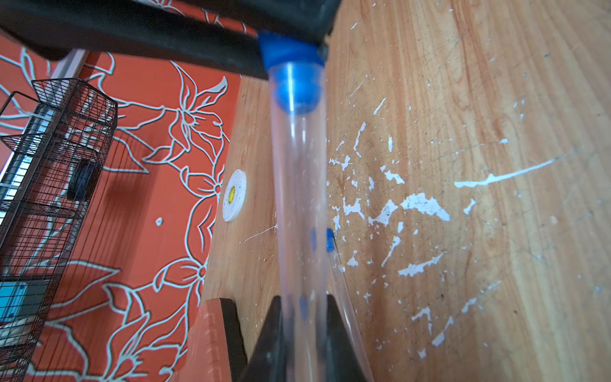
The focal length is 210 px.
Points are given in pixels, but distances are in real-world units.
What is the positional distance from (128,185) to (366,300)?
2.112ft

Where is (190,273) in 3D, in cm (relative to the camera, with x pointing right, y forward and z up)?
(-33.2, 59.9, -23.2)

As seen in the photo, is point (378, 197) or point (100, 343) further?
point (100, 343)

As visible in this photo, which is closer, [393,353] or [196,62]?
[196,62]

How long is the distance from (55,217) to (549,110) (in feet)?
2.47

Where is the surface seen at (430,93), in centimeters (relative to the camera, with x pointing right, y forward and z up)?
(10.5, 18.7, 7.5)

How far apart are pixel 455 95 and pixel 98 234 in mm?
716

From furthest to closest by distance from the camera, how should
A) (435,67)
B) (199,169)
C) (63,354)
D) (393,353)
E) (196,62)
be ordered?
(199,169)
(63,354)
(435,67)
(393,353)
(196,62)

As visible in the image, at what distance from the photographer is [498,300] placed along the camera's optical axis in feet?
0.41

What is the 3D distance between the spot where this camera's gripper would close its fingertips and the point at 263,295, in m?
0.26

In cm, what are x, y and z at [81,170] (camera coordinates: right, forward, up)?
(-43.4, 40.7, 2.5)

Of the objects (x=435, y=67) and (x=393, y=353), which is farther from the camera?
(x=435, y=67)

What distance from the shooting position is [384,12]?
0.839ft

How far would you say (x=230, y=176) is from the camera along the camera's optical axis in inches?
24.09

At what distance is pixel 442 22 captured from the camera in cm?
19.3

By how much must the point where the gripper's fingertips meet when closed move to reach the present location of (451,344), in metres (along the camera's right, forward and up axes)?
(0.090, 0.041, -0.045)

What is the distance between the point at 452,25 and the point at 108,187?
2.377ft

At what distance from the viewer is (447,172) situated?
161 millimetres

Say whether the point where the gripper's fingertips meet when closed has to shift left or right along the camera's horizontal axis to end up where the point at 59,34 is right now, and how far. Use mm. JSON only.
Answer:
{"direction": "left", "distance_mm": 60}

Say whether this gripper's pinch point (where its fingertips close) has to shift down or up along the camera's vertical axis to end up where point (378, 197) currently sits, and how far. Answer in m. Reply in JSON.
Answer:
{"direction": "up", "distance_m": 0.039}

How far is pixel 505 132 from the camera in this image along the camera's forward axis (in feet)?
0.46

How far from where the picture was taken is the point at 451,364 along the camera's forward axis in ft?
0.44

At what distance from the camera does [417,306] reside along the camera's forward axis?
0.16 m

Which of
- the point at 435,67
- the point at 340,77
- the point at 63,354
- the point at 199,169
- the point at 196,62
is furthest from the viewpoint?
the point at 199,169

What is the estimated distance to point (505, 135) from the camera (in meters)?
0.14

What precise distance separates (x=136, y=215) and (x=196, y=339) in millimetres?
369

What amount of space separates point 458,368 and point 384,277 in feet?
0.22
